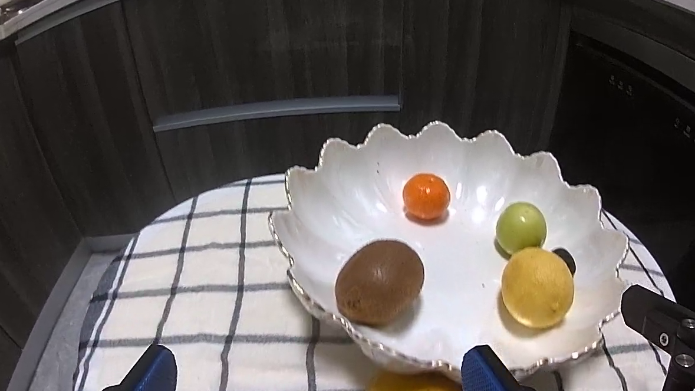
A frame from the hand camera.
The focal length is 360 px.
Q: Depth-wise, which is further back, the yellow lemon or the round green plum-like fruit?
A: The round green plum-like fruit.
Q: Quick check: width of the small orange mandarin? Use meters.
A: About 0.045 meters.
Q: Which one is deeper in the image, the white scalloped ceramic bowl or the brown fuzzy kiwi?
A: The white scalloped ceramic bowl.
